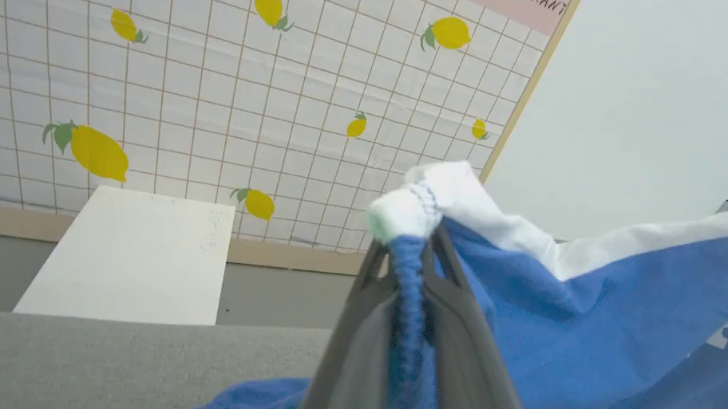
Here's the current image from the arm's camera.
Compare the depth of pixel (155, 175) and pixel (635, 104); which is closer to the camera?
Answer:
pixel (155, 175)
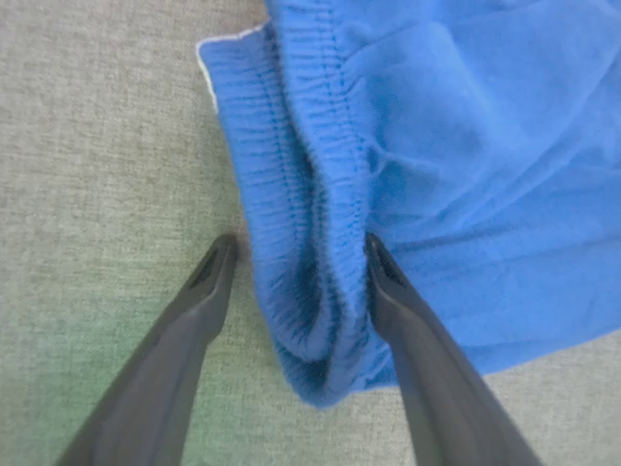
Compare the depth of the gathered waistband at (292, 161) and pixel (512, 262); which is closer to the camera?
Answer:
the gathered waistband at (292, 161)
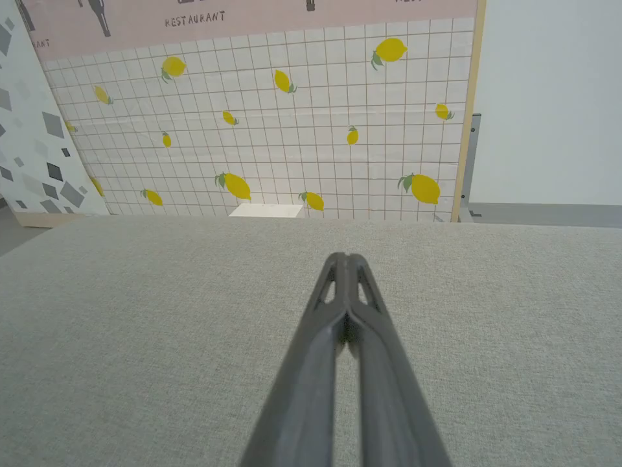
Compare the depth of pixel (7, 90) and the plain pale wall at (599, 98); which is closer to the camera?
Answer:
the plain pale wall at (599, 98)
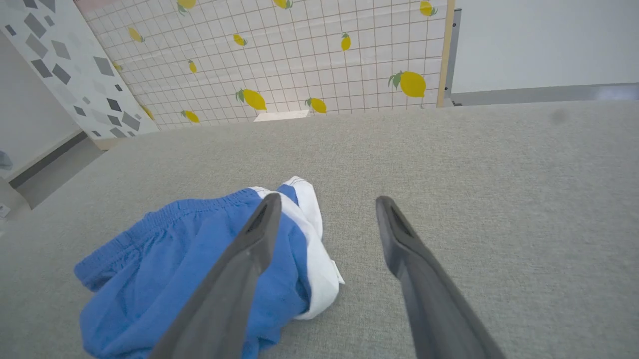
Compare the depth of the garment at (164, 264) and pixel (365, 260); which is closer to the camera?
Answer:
the garment at (164, 264)
